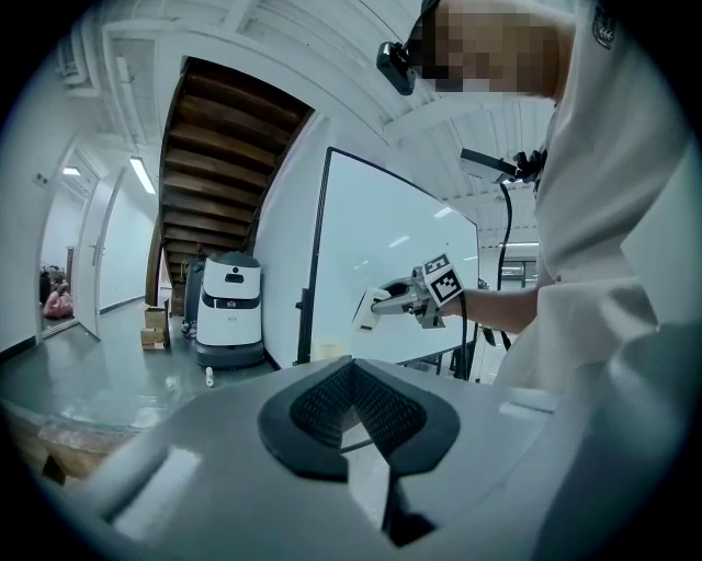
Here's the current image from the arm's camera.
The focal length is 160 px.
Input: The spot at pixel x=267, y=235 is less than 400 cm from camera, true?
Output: yes
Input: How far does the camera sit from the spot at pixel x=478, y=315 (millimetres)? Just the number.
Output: 316
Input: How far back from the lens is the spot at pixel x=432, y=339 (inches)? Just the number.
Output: 31.3
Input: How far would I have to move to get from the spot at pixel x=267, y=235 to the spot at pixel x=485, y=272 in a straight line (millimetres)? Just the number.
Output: 4777
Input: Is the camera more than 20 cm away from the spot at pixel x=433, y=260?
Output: yes
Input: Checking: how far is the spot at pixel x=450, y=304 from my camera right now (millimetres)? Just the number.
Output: 327
